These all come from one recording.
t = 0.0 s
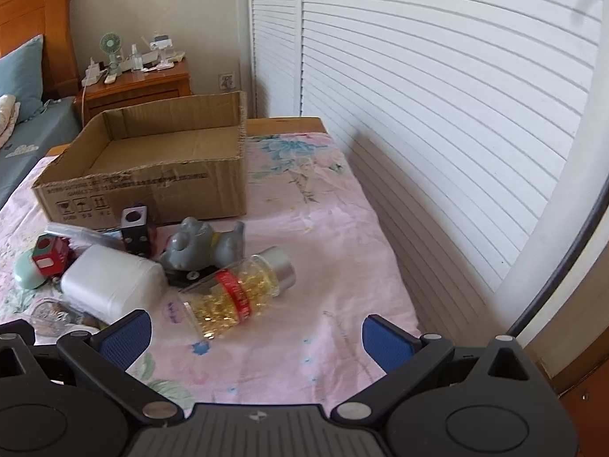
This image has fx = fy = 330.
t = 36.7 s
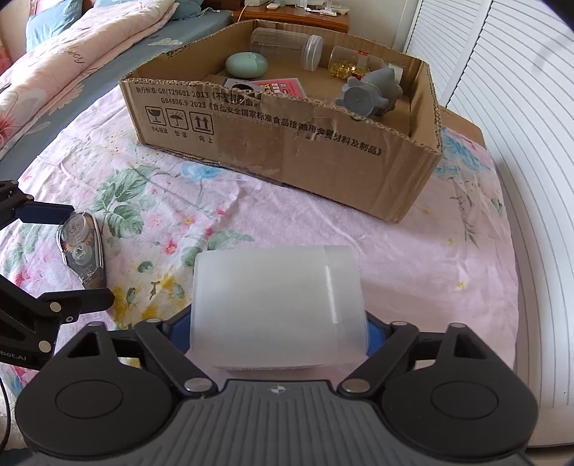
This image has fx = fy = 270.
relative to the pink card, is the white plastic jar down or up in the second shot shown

down

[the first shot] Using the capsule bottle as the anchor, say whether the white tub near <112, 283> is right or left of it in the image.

left

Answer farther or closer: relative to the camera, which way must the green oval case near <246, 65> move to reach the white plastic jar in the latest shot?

closer

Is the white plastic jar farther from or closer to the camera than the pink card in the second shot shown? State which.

closer

